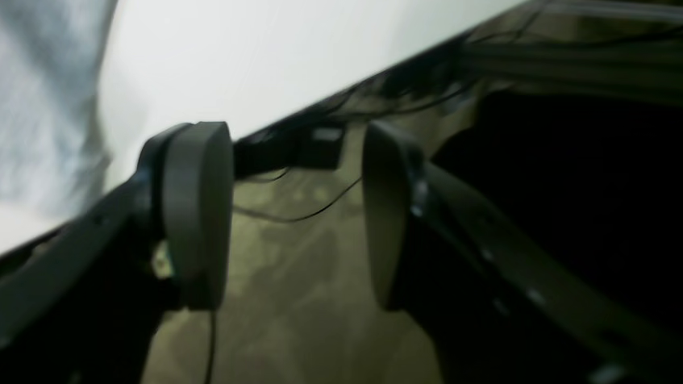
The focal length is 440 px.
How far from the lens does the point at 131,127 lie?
0.15 meters

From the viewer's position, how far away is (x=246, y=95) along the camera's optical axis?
0.16 metres

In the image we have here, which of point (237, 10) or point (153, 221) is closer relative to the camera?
point (153, 221)

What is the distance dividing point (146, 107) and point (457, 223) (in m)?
0.12

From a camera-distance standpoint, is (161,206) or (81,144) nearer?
(161,206)

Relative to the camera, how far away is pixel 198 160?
83 millimetres

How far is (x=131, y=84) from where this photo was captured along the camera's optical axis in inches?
5.75

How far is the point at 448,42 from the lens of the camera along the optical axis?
179 mm

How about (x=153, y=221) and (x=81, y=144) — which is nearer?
(x=153, y=221)

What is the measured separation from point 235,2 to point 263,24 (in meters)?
0.01

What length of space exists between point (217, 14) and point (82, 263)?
10.9cm

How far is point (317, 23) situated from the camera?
15.9 centimetres

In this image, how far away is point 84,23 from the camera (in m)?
0.14

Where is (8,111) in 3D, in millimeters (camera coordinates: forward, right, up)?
(137, -108, 26)

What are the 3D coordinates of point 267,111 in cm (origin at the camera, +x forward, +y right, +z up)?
(16.3, -2.8, 3.0)

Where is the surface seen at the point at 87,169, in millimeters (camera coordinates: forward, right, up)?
(150, -89, 8)

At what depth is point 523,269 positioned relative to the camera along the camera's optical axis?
0.07 meters

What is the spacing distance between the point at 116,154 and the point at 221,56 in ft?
0.17

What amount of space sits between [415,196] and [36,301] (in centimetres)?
6.2

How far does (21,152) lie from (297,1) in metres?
0.11

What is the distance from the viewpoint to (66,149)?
146mm
